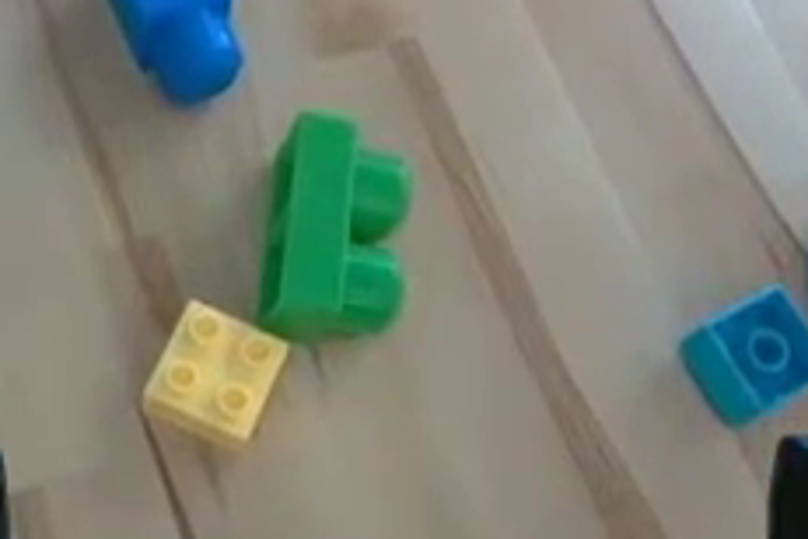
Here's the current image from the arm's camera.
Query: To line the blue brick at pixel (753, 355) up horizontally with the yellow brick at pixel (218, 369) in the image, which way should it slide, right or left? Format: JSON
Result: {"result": "left"}
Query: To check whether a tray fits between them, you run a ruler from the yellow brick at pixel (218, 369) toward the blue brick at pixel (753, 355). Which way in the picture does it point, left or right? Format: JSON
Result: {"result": "right"}
